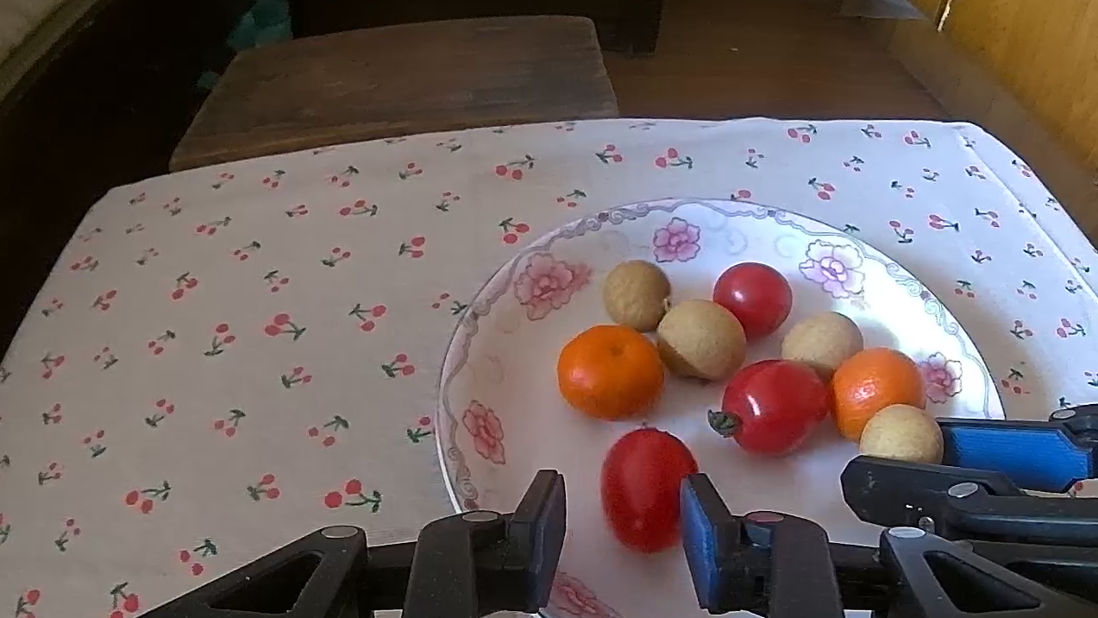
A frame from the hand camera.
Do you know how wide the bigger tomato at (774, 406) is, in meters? 0.033m
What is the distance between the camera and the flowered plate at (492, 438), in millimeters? 187mm
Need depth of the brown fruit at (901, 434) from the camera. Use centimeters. 16.7cm
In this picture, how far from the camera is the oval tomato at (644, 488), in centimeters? 16.5cm
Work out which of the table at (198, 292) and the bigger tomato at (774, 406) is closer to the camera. the bigger tomato
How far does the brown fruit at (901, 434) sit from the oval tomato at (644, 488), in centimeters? 7.3cm
